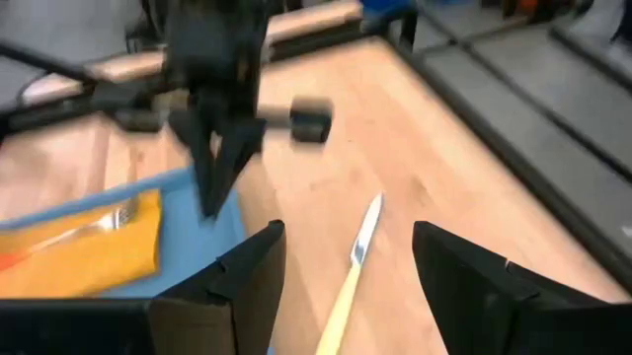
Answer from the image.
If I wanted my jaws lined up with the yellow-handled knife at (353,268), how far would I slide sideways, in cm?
Close to 2.8cm right.

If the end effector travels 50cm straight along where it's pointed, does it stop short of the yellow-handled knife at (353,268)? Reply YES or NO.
NO

